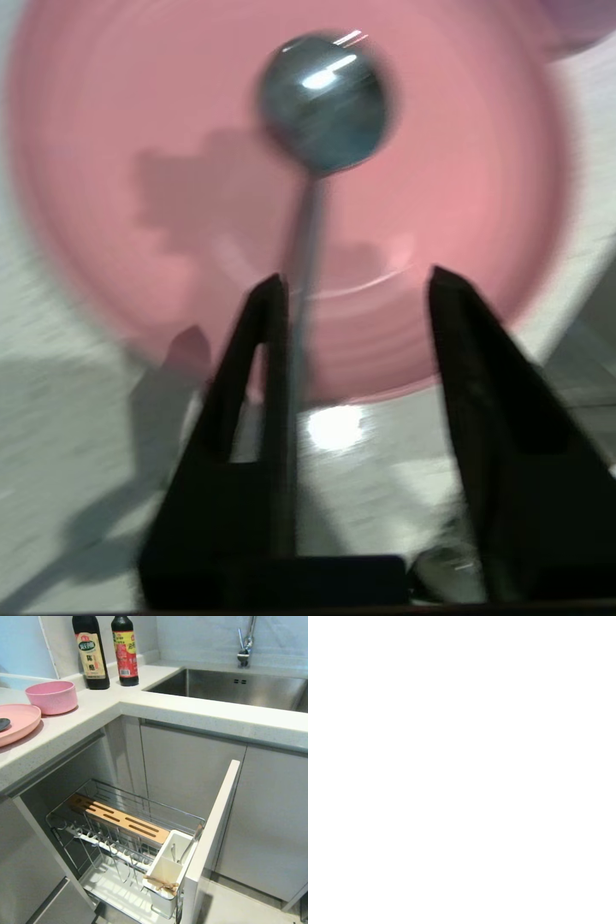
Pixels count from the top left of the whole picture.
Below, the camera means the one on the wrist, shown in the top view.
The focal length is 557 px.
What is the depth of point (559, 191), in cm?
20.8
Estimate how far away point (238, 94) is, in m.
0.205
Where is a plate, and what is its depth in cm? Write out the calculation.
Position in the image: (457, 171)
Opposite edges: (21, 201), (565, 201)
Apparent size = 565 − 21 = 544 px
Actual size ≈ 19.0 cm
Depth = focal length × actual size / apparent size = 557 × 19.0 / 544 = 19.5 cm
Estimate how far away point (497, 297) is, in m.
0.201
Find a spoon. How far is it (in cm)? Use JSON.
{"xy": [324, 103], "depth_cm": 20.5}
